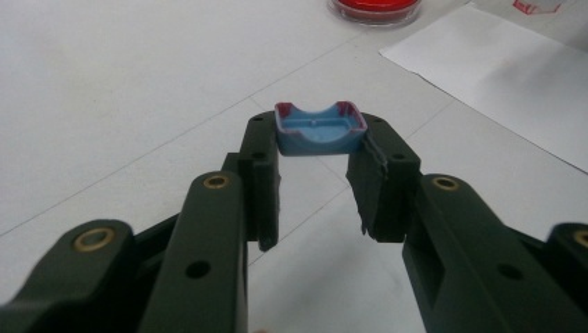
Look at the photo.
Tell me the distance from the viewpoint to the paper sheet seen at column 501, row 77. about 20.4 centimetres
Estimate depth: the spot at pixel column 495, row 237. about 6.2 centimetres
Depth estimate for the spot at pixel column 10, row 136, please. about 18.7 centimetres
How far is the spot at pixel column 340, row 269 from the paper sheet seen at column 501, row 77? about 17.6 centimetres
Measure the straight-line distance from the spot at pixel column 495, row 237 to the spot at pixel column 211, row 20. about 26.7 centimetres
Is the distance from the camera to the spot at pixel column 161, row 63 smaller than the distance from the camera to the spot at pixel column 340, row 269? no
The spot at pixel column 211, row 20 — depth? about 25.8 centimetres
Less than 40 centimetres between the lens and the spot at pixel column 153, row 168? yes
